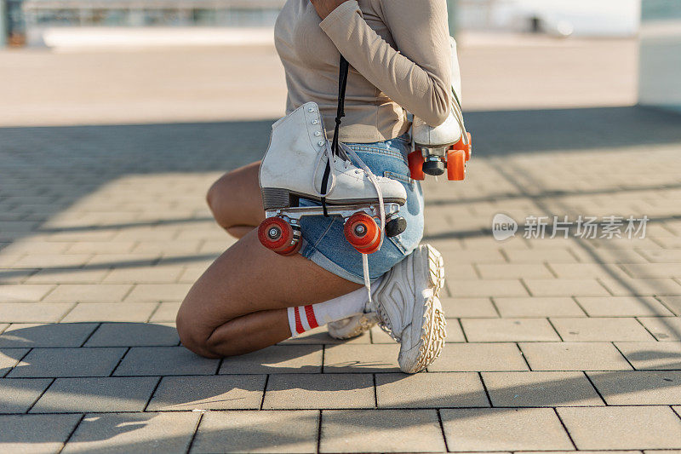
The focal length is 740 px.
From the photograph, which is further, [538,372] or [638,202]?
[638,202]

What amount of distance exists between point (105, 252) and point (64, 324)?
105 cm

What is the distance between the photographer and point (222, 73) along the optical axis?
56.1 feet

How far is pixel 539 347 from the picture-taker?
105 inches

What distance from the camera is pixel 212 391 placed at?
2340mm

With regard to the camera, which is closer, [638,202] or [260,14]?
[638,202]

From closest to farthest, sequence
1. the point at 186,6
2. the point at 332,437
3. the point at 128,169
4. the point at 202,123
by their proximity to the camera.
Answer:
the point at 332,437
the point at 128,169
the point at 202,123
the point at 186,6

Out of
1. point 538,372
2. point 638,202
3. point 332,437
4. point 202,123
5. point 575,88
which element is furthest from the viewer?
point 575,88

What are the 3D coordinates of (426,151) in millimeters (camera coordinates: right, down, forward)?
(275, -244, 2379)

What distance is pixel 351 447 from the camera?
2002 mm

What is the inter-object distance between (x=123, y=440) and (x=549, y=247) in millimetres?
2620

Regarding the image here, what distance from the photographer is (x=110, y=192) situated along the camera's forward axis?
17.6 ft

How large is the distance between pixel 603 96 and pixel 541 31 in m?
26.3

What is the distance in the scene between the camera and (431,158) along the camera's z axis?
237 centimetres

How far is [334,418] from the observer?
7.09 feet

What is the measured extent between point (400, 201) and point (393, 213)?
42 millimetres

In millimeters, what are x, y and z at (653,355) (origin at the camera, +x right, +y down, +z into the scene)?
(1090, 448, 2576)

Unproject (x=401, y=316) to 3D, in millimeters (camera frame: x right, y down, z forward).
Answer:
(201, 296, 2445)

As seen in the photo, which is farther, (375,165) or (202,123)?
(202,123)

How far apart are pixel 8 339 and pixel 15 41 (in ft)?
103

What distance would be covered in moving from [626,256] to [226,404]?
93.3 inches

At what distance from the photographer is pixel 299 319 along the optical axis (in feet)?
8.20

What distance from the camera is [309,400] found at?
2.28 metres
